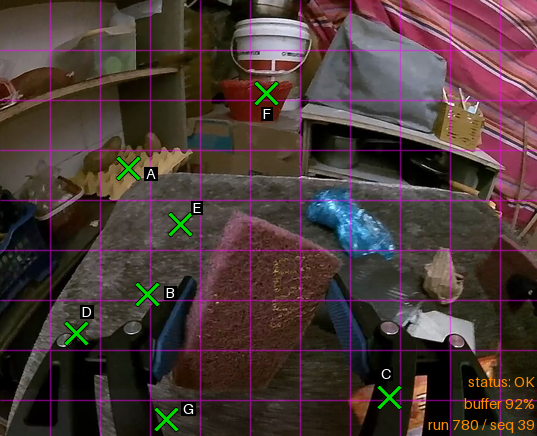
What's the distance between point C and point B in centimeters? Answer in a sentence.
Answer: The actual distance between point C and point B is close to 23.1 cm.
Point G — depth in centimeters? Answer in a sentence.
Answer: The estimated depth of point G from the camera is 12.3 cm.
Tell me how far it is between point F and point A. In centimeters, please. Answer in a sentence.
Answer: Measured in 3D, the distance from point F to point A is 45.9 cm.
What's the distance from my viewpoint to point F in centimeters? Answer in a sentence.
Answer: Seen from the camera, point F lies at a depth of 67.1 cm.
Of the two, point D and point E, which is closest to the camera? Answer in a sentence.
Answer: Looking at point D and point E, the camera sits closer to point D.
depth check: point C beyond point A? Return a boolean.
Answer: False
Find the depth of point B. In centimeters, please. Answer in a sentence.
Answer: Seen from the camera, point B lies at a depth of 21.8 cm.
